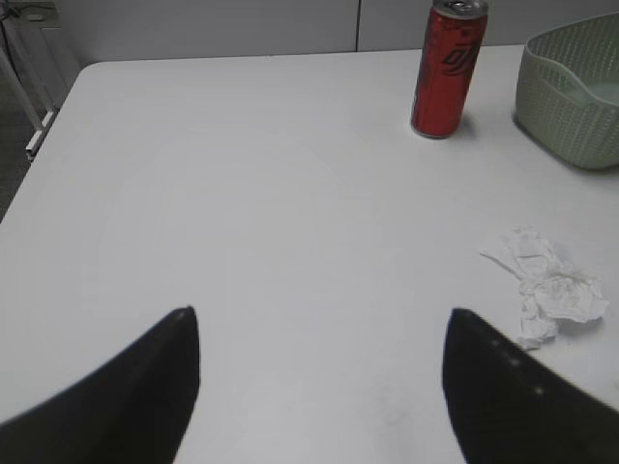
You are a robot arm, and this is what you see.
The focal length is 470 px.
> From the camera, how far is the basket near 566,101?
Around 0.479 m
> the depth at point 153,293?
Around 0.416 m
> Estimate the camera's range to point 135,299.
Around 0.412 m
